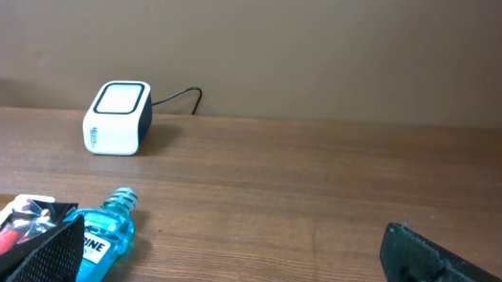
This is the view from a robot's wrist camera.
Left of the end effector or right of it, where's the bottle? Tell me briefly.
To center on the bottle, the arm must translate left.

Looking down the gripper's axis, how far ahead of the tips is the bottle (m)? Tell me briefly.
The bottle lies ahead of the gripper tips, along the gripper axis, by 0.164 metres.

